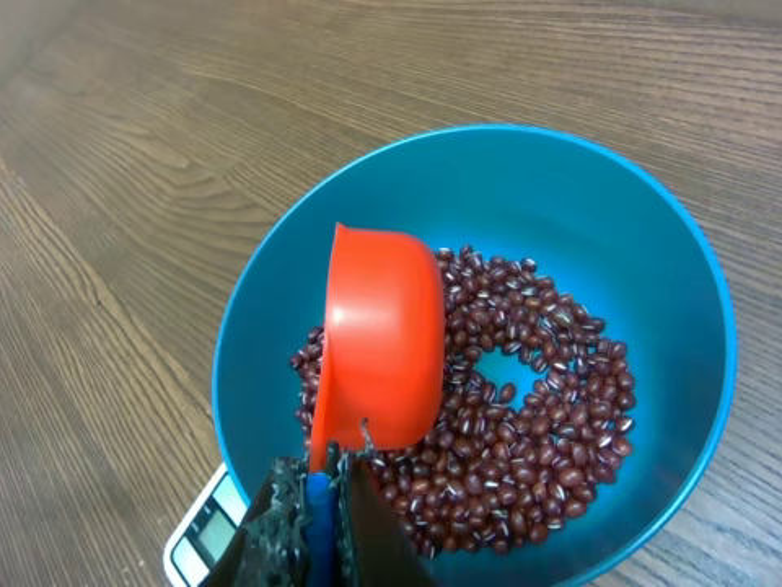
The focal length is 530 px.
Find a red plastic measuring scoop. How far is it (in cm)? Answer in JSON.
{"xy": [383, 304], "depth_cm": 12.6}
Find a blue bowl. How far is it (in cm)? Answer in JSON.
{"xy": [518, 189], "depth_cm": 21.5}
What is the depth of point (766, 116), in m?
0.272
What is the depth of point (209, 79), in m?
0.515
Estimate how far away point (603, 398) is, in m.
0.192
